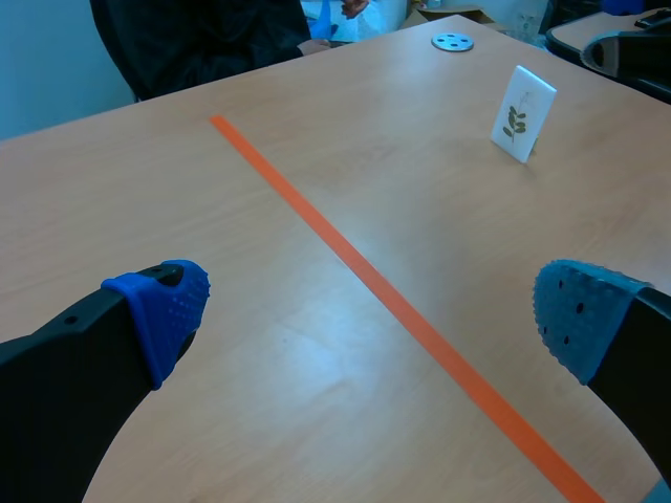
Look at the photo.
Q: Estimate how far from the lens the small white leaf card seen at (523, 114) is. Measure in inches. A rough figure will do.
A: 19 in
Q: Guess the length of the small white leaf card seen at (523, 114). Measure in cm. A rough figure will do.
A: 9 cm
